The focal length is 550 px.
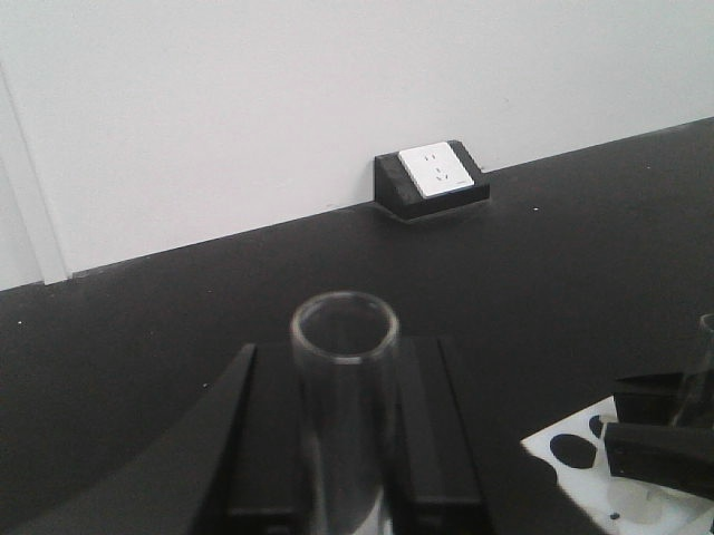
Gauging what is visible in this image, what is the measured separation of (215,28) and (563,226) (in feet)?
1.62

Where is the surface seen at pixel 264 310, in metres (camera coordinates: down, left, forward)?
(0.069, 0.086, 0.576)

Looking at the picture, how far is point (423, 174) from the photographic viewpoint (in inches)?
30.87

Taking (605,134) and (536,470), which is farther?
(605,134)

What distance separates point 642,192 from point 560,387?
0.47 meters

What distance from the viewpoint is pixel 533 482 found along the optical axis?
7.3cm

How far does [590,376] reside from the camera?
469mm

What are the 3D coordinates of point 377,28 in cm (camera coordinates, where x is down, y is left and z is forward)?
(-28.2, -3.9, 72.2)

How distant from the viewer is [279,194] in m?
0.75

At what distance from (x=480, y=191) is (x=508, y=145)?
0.522 feet

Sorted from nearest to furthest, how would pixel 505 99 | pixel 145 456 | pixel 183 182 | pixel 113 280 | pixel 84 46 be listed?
pixel 145 456 → pixel 84 46 → pixel 113 280 → pixel 183 182 → pixel 505 99

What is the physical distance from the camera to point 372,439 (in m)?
0.09

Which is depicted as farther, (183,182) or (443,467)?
(183,182)

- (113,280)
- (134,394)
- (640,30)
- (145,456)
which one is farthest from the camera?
(640,30)

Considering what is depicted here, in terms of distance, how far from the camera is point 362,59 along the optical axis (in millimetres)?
731

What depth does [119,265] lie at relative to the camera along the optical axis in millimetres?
674

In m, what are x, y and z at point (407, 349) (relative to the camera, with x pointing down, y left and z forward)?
(0.020, -0.012, 0.107)

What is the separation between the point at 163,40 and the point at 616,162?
72.6 cm

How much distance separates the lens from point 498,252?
2.193 ft

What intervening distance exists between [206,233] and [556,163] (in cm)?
58.7

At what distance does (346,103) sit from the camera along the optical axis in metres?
0.74

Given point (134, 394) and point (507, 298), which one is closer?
point (134, 394)

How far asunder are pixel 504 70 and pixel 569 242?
312 millimetres
